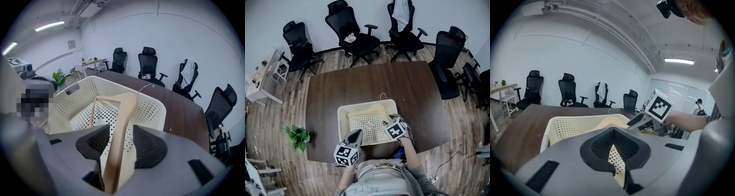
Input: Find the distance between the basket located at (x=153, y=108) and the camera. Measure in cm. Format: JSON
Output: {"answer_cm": 16.3}
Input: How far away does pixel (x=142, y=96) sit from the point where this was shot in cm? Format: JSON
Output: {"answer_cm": 17.2}
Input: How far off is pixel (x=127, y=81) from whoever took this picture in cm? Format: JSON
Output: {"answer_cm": 52.5}
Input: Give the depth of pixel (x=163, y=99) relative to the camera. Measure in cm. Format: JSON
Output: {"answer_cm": 35.3}
